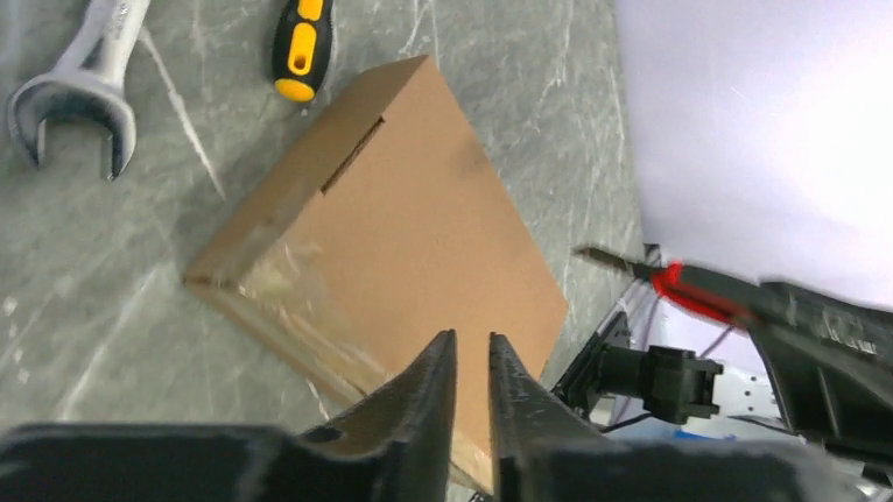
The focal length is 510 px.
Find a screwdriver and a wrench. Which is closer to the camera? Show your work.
Screwdriver: at (303, 34), depth ~ 27.3 cm
Wrench: at (77, 92), depth ~ 21.1 cm
Depths: 21.1 < 27.3
Answer: wrench
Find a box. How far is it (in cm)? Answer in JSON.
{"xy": [372, 253], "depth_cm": 27.4}
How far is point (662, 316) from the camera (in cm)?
92.0
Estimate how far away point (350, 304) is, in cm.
26.4
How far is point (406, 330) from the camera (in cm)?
29.7
